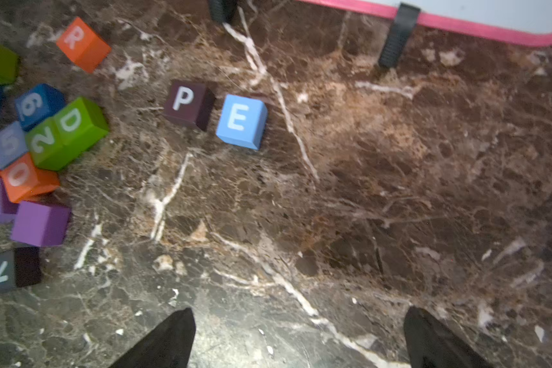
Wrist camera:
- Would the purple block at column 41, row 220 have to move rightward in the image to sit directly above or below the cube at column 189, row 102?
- yes
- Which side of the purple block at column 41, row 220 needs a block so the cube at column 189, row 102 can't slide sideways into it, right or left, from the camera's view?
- right
